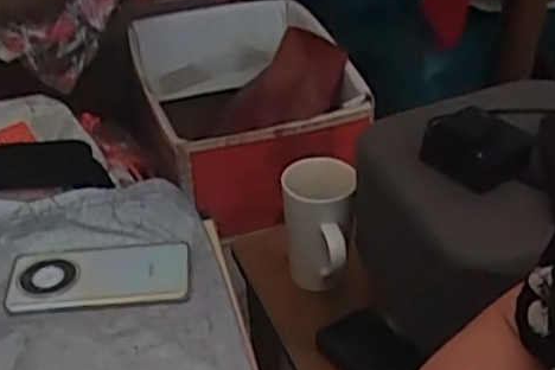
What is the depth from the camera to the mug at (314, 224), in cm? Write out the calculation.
Edges: (318, 157), (318, 291)
Real size parallel to the image plane ≈ 15.5 cm
Size in the image = 291 - 157 = 134 px
Focal length ≈ 750 px
Depth = focal length * real size / size in the image = 750 * 15.5 / 134 = 86.8 cm
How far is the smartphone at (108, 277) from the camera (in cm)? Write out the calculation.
Edges: (6, 285), (189, 272)
Real size parallel to the image plane ≈ 16.6 cm
Size in the image = sqrt((189 - 6)^2 + (285 - 272)^2) = 183 px
Depth = focal length * real size / size in the image = 750 * 16.6 / 183 = 68.0 cm
